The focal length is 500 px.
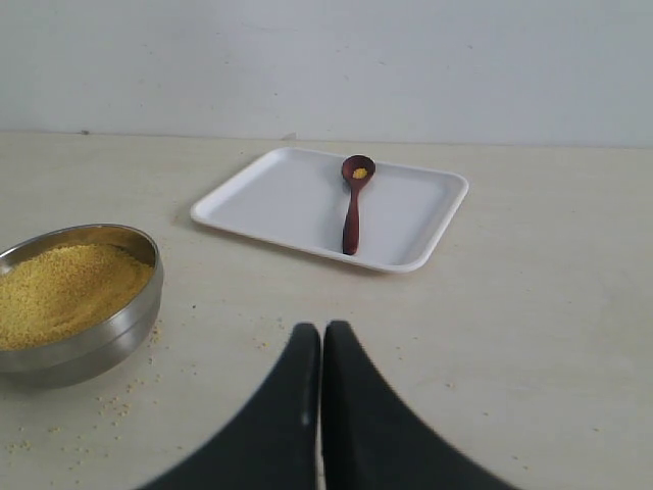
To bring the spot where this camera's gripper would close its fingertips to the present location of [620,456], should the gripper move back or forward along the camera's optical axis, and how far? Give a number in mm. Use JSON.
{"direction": "forward", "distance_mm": 169}

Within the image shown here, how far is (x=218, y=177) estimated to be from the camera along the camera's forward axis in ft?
2.046

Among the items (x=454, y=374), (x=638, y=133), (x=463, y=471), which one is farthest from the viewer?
(x=638, y=133)

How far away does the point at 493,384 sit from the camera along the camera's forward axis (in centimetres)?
33.7

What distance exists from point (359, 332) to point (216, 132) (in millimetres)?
445

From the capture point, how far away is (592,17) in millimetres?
544

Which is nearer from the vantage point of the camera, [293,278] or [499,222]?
[293,278]

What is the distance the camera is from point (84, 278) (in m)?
0.400

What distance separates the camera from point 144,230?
0.529m

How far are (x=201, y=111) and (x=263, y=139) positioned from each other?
96 mm

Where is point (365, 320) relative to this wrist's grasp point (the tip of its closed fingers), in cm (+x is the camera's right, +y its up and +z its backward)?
(3.3, -4.4, -27.6)

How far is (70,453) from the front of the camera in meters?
0.314

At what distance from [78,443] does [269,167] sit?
38.6 cm

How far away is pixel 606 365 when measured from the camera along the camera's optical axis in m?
0.344

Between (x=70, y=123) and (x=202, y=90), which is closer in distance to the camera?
(x=202, y=90)

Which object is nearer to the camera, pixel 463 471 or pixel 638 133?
pixel 463 471

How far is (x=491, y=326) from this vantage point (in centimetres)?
38.2

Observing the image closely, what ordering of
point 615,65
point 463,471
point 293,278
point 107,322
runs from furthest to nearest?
point 615,65 > point 293,278 > point 107,322 > point 463,471

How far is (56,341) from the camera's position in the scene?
305 mm

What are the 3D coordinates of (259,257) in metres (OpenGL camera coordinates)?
(-0.061, -0.032, -0.474)

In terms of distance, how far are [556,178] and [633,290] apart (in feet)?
0.633

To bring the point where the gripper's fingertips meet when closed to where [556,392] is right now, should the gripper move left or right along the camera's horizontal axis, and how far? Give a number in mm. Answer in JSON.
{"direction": "right", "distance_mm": 151}

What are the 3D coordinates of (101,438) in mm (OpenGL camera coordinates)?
(-141, -136, -322)

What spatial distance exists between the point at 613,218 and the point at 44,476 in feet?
1.674

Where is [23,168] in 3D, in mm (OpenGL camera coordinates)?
(-404, 74, -683)

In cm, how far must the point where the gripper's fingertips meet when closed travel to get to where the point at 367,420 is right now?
4.4

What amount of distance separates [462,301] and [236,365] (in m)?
0.185
